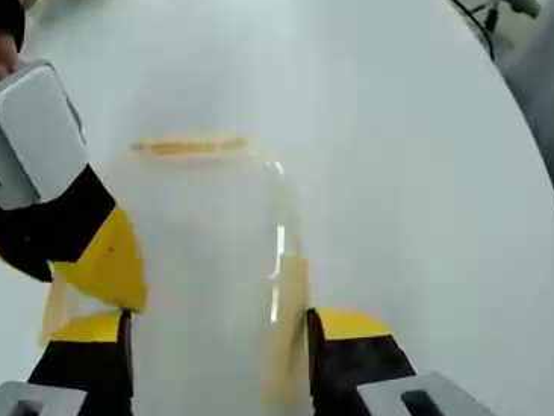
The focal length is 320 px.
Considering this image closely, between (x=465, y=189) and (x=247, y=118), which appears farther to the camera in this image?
(x=247, y=118)

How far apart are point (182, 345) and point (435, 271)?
0.539 feet

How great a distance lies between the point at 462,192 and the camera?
202 mm

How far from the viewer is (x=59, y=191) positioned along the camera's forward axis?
62 millimetres

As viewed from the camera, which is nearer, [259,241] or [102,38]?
[259,241]

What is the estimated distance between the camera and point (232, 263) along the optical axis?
20.4cm

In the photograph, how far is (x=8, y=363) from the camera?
0.586 ft

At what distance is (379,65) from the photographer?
0.255 meters

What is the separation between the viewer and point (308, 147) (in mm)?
231

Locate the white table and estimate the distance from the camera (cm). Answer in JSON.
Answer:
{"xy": [395, 132], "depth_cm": 22.7}

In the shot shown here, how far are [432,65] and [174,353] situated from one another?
30.7cm

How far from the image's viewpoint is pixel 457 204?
7.87 inches

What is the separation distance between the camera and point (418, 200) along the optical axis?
205mm

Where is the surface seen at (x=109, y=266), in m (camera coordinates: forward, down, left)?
(0.086, 0.019, 0.049)

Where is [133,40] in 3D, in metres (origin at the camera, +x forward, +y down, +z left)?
(0.319, -0.200, 0.167)

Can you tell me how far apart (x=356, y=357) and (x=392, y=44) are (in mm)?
280

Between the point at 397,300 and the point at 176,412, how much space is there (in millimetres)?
151

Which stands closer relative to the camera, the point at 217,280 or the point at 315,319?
the point at 315,319

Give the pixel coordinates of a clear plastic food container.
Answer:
[197,251]
